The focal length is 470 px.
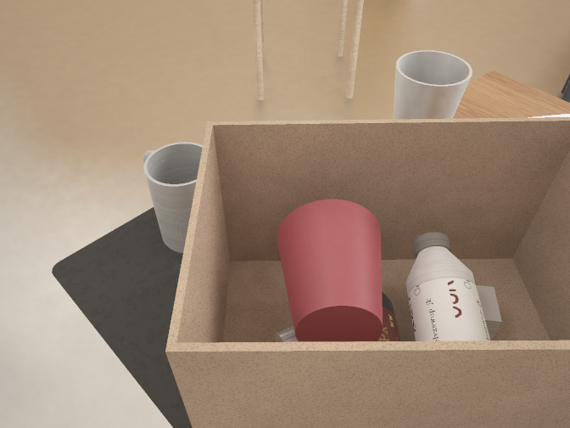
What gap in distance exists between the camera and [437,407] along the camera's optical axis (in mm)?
280

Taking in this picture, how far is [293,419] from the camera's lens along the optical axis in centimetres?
29.1

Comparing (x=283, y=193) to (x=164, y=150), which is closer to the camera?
(x=283, y=193)

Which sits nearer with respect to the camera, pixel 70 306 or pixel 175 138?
pixel 70 306

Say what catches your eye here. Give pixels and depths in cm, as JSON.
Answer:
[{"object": "cup", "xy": [332, 271], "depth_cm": 33.1}]

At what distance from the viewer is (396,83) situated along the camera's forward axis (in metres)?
0.559

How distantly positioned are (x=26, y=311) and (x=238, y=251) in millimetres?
1040

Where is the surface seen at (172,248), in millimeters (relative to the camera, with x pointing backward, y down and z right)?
(-499, 37, -120)

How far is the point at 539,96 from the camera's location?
0.720 metres

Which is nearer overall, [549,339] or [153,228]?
[549,339]

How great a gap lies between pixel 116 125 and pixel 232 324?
164.1cm

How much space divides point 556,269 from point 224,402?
0.310m

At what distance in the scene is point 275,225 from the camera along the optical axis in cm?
45.1

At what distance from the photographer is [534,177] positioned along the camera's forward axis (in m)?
0.414

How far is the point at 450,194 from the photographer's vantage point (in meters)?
0.426

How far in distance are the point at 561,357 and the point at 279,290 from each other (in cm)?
26.5

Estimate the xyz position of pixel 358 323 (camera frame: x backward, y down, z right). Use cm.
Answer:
(-32.8, 7.5, 5.1)

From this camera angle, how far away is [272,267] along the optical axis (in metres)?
0.481
